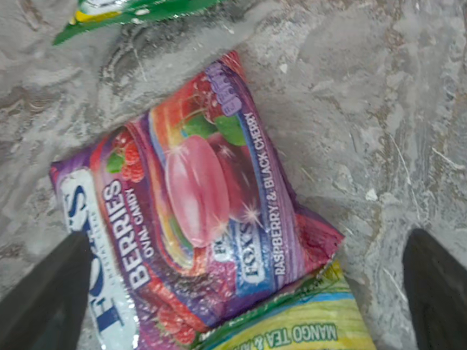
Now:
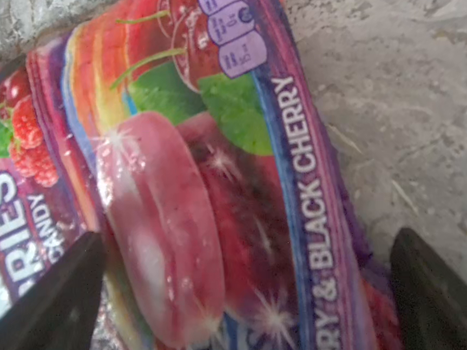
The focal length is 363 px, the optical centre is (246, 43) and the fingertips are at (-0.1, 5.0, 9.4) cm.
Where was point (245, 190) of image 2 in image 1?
[236, 160]
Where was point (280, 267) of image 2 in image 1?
[252, 190]
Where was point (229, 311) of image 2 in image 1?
[231, 217]
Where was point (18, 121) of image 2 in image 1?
[127, 152]
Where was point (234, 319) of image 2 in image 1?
[233, 220]
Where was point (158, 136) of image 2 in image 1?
[197, 144]
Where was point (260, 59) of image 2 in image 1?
[239, 107]
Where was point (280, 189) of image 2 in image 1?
[250, 158]
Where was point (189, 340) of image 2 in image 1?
[212, 238]
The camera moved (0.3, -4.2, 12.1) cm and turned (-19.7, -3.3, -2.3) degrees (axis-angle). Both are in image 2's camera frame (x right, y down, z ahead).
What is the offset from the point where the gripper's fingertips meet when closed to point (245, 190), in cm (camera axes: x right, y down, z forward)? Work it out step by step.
Same point in image 1: (236, 160)
Lens distortion: small
Corrected for the turn = (236, 160) rotated by (19.7, 3.3, 2.3) degrees = (255, 31)
Shift in y = 31 - 190 = -159 px
Pixels from centre = 31 - 43 = -12 px
Depth = (focal length × move down - pixels from centre × move ahead) / shift = (363 × (-4.2) - (-12) × 12.1) / (-159) = (-1524.6 - (-145.2)) / (-159) = -1379.4 / (-159) = 8.7 cm
Right of the camera ≈ 0.0 cm
Down from the camera ≈ 3.3 cm
Offset = (right, down, depth) - fingertips = (0.0, 3.3, 8.7) - (-0.1, 5.0, 9.4) = (0.1, -1.7, -0.7) cm
Would closing now pinch that exact spot? no
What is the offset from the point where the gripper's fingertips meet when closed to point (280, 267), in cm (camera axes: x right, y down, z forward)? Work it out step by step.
Same point in image 1: (252, 190)
Lens distortion: small
Corrected for the turn = (252, 190) rotated by (19.7, 3.3, 2.3) degrees = (269, 59)
Shift in y = 59 - 267 = -208 px
Pixels from centre = 59 - 43 = 16 px
Depth = (focal length × move down - pixels from centre × move ahead) / shift = (363 × (-4.2) - 16 × 12.1) / (-208) = (-1524.6 - 193.6) / (-208) = -1718.2 / (-208) = 8.3 cm
Right of the camera ≈ 0.8 cm
Down from the camera ≈ 4.8 cm
Offset = (right, down, depth) - fingertips = (0.8, 4.8, 8.3) - (-0.1, 5.0, 9.4) = (0.9, -0.2, -1.1) cm
Would closing now pinch that exact spot? yes
